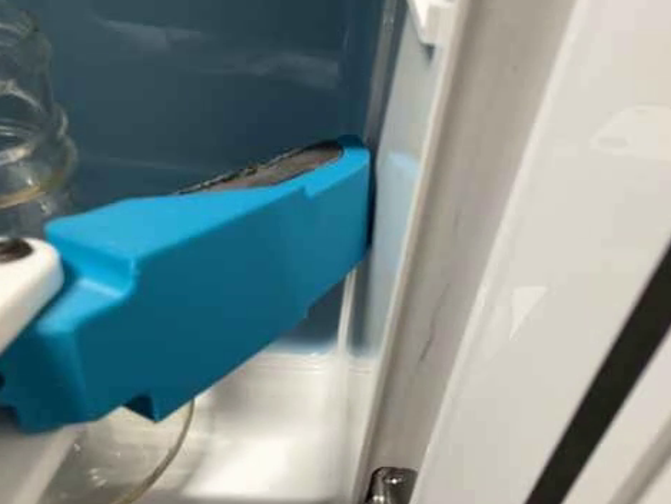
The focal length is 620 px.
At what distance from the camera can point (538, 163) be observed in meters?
0.092

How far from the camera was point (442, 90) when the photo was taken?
9.8 centimetres

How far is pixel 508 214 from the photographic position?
0.100 metres

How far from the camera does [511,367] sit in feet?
0.348

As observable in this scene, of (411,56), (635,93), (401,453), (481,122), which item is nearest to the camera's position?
(635,93)

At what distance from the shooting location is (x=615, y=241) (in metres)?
0.080

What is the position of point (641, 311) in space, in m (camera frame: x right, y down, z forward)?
(0.039, 0.008, 0.077)

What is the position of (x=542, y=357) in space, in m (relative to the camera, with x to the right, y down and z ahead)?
(0.033, 0.017, 0.098)

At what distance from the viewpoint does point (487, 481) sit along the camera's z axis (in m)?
0.119

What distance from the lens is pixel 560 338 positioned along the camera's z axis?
93 mm

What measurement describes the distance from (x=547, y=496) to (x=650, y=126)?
0.063 m

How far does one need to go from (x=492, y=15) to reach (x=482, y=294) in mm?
47

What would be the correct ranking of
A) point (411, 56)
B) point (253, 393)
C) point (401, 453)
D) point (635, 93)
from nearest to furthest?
point (635, 93) → point (411, 56) → point (401, 453) → point (253, 393)

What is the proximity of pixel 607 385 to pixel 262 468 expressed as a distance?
0.154 metres

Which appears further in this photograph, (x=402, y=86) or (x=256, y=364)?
(x=256, y=364)

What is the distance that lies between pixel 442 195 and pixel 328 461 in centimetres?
13.4

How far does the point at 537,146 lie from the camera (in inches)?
3.61

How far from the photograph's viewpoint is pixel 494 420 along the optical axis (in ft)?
0.372

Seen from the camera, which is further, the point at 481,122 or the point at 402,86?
the point at 402,86

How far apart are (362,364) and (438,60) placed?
0.098 metres

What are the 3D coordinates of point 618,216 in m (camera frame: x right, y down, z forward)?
(0.037, -0.005, 0.079)
